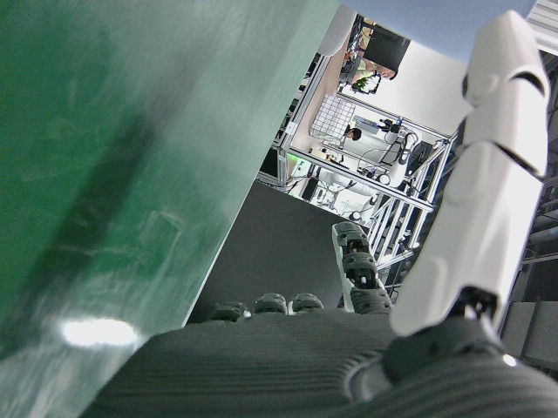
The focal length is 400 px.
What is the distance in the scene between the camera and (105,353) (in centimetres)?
15.1

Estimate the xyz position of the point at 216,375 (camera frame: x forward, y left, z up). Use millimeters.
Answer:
(76, 12, -31)

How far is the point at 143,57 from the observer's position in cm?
8.8

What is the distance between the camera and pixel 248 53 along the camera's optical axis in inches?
6.23

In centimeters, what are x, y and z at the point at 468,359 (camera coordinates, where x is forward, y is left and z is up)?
(6.4, -3.0, -2.3)

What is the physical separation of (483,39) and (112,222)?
0.335 feet

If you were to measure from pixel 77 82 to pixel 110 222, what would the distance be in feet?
0.151

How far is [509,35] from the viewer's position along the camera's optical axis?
87 mm

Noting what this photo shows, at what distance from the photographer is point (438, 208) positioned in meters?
0.083

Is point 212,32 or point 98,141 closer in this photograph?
point 98,141

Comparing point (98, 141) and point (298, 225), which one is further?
point (298, 225)

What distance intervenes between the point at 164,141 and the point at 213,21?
0.120ft

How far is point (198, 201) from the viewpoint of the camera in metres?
0.188

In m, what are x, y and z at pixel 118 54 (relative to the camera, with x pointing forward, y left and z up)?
(0.079, 0.032, 0.031)

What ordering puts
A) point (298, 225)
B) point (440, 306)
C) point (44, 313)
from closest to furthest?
1. point (440, 306)
2. point (44, 313)
3. point (298, 225)

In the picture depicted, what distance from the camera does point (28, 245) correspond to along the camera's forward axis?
0.079m

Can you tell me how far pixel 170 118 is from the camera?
116 millimetres

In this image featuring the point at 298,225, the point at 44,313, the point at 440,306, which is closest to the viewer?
the point at 440,306

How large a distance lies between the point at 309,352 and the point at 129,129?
0.214 ft

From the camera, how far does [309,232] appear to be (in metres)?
0.592

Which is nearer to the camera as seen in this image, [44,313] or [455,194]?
[455,194]

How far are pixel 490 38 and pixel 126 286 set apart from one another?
0.431 ft
